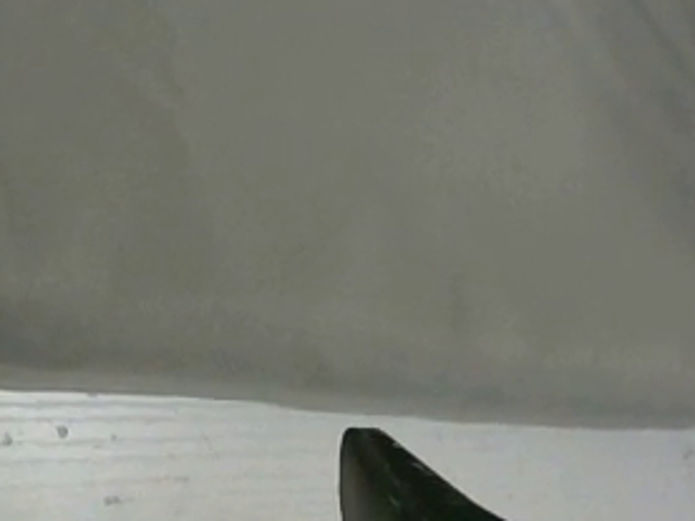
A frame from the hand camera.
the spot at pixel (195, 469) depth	9.3 inches
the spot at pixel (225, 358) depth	9.5 inches
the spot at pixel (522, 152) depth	13.6 inches
